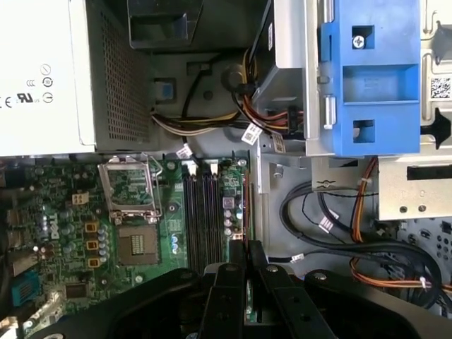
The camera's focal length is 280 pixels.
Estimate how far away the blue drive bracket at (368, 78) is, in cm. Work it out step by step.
Real span: about 4.1 cm
Edges: (330, 78), (419, 78)
Span in the image = 419 - 330 = 89 px
Distance = focal length * real span / span in the image = 280 * 4.1 / 89 = 12.9 cm
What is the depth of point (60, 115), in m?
0.137
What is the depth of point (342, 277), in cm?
10.8
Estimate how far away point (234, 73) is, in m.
0.287
